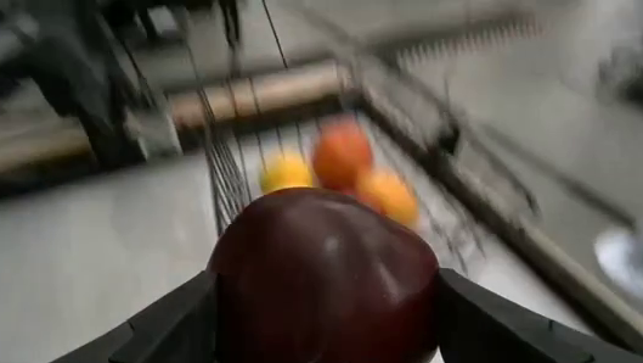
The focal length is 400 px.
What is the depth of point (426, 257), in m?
0.10
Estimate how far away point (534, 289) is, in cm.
33.5
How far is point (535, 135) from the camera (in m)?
1.64
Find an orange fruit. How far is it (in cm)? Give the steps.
Pixel: (344, 151)
Edges: (313, 163), (370, 147)
Size in the image = √((370 - 313)² + (163 - 147)²) = 59 px
Actual size ≈ 5.4 cm
Depth = focal length × actual size / size in the image = 400 × 5.4 / 59 = 36.6 cm
